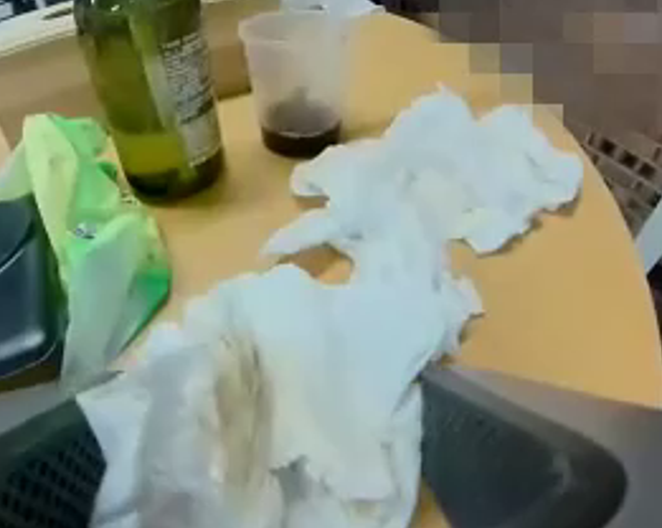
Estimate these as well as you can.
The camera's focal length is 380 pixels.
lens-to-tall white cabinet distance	No tall white cabinet in this image
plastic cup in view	Yes
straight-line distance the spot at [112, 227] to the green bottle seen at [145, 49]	3.0in
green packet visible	Yes
